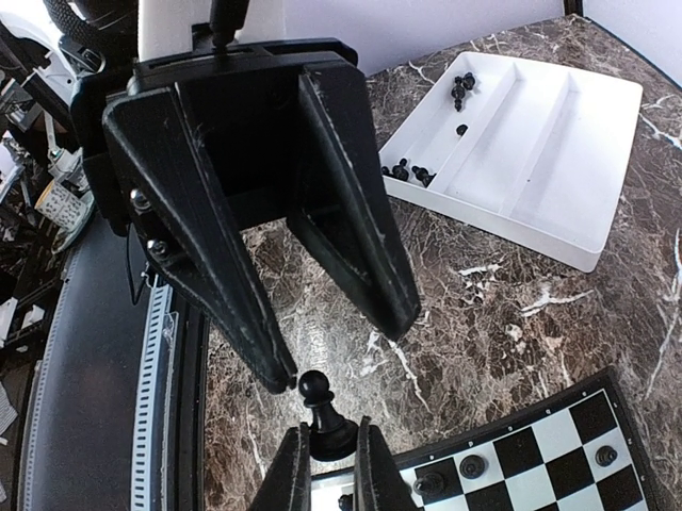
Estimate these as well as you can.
### Which of the surface at (407,445) and the surface at (558,426) is at the front, depth-wise? Answer in a sentence.
Comparing the surface at (407,445) with the surface at (558,426), the nearer to the camera is the surface at (558,426).

### how far the surface at (487,223) from the surface at (622,205)
Answer in mm. No need to be exact. Answer in a sentence.
The actual distance between the surface at (487,223) and the surface at (622,205) is close to 151 millimetres.

### Who's farther from the camera here, the surface at (299,276) or the surface at (622,205)? Answer in a sentence.
Checking the surface at (299,276) against the surface at (622,205), the farther from the camera turns out to be the surface at (299,276).

### In terms of distance from the camera, does the surface at (487,223) exceed the surface at (516,426)?
yes

### Given 150 millimetres, is the surface at (578,357) nearer the camera than that?
no

### Give the 3D distance separating the surface at (516,426) and the surface at (299,276). Answer in mm. No need to be exact. Answer in a sentence.
As the crow flies, the surface at (516,426) to the surface at (299,276) is 273 millimetres.

